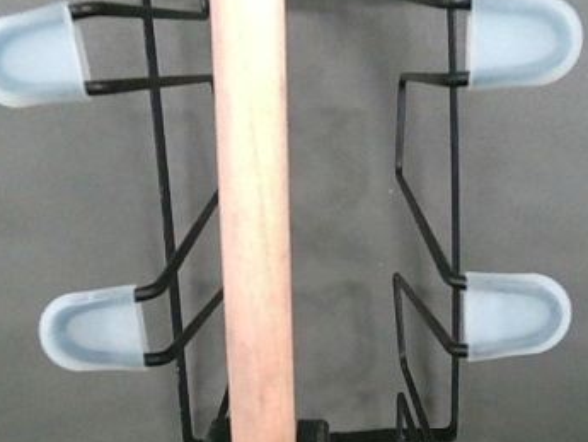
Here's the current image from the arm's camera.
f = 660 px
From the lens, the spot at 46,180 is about 32.6 cm away.
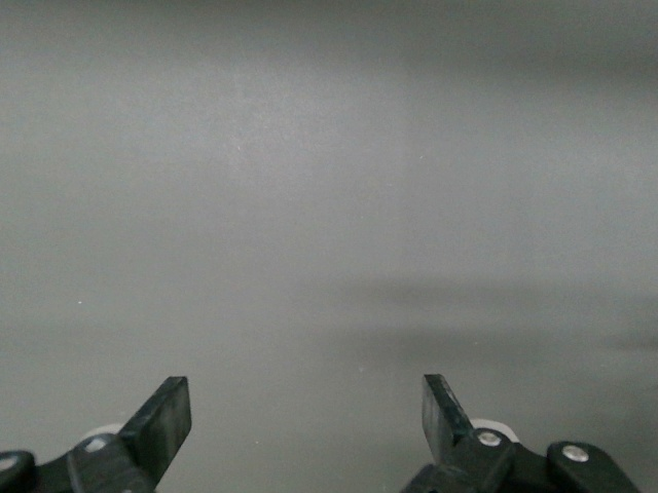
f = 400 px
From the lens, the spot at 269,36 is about 47.9 cm away.
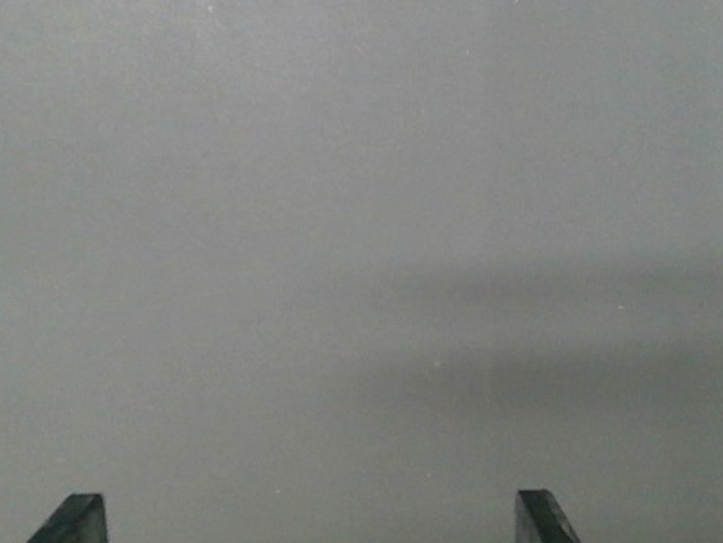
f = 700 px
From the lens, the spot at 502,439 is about 59.6 cm away.
